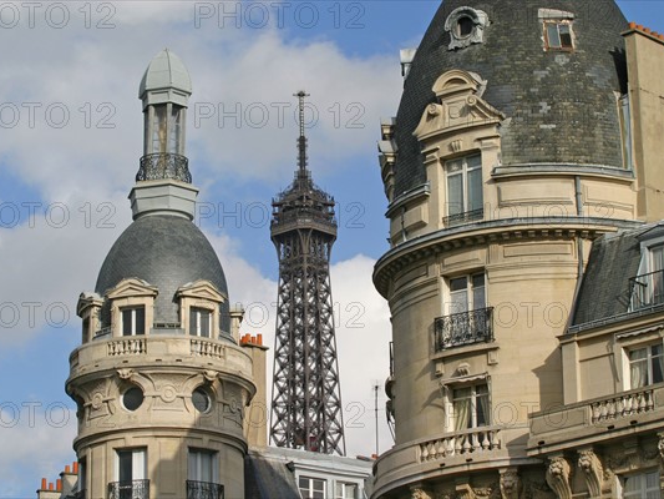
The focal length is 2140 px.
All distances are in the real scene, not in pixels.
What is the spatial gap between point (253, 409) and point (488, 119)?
70.4 feet

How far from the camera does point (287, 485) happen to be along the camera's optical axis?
72.0 meters

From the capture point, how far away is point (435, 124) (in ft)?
181

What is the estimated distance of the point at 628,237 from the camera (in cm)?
5202

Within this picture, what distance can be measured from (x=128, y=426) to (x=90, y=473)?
2052mm

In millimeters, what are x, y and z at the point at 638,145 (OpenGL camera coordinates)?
(7738, 2627, -54214)

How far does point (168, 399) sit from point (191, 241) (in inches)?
236

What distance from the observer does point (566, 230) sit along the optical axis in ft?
174

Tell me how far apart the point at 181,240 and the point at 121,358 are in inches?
205

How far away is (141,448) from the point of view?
64.5m

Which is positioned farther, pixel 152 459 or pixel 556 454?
pixel 152 459

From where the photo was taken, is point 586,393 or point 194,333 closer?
point 586,393

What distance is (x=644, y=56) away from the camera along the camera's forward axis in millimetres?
54872

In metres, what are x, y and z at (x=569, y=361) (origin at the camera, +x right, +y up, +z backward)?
(5.60, -2.63, -50.54)

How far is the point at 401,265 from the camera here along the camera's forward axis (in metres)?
55.2

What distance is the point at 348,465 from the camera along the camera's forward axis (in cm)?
7538

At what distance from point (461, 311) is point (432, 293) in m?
0.98

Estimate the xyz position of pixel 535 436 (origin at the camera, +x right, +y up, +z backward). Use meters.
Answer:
(4.74, -4.34, -50.07)

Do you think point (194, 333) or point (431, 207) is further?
point (194, 333)

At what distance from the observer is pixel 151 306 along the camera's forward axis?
6565 centimetres

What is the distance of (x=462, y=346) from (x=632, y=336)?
536 centimetres
